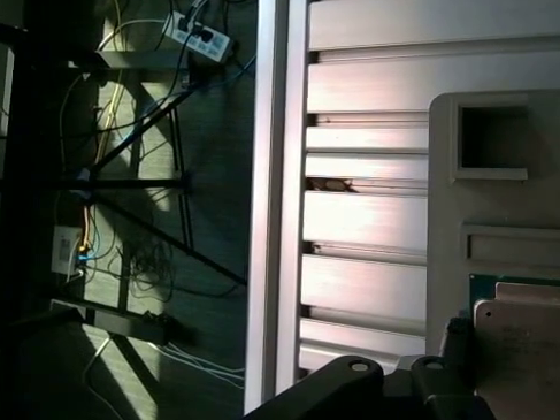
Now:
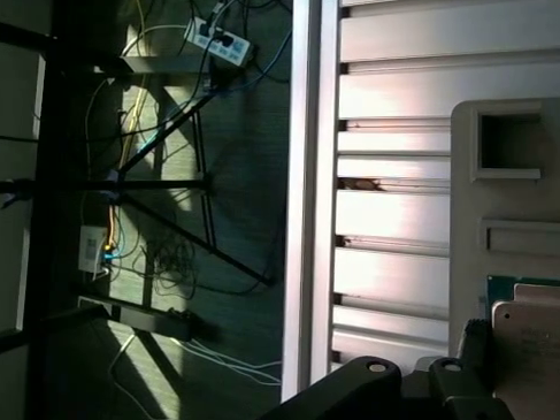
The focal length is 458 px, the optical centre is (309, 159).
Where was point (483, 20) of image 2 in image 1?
[466, 4]
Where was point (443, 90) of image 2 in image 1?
[421, 81]
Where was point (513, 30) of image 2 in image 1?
[498, 16]
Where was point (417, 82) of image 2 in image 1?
[394, 72]
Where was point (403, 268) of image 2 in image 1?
[376, 278]
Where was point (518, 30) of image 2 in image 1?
[503, 16]
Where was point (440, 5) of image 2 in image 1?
out of view
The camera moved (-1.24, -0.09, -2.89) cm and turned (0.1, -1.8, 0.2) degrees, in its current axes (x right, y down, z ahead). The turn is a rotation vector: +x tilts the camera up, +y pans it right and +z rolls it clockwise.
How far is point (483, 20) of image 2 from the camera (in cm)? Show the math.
Same point in image 1: (466, 4)
Lens distortion: small
With the camera's turn undone = (466, 4) rotated by (-0.1, 1.8, -0.2) degrees = (482, 3)
Shift in y = 3 - 20 = -17 px
Pixels from centre = 3 - 159 = -156 px
Depth = (focal length * move down - pixels from centre * move ahead) / shift = (458 * (-0.09) - (-156) * (-2.89)) / (-17) = (-41.22 - 450.84) / (-17) = -492.06 / (-17) = 28.9 cm
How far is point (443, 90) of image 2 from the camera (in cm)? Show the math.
Same point in image 1: (421, 81)
Lens distortion: small
With the camera's turn undone = (421, 81) rotated by (-0.1, 1.8, -0.2) degrees = (436, 81)
Shift in y = 81 - 90 = -9 px, too small to triangulate
Depth by eye ≈ 28.7 cm
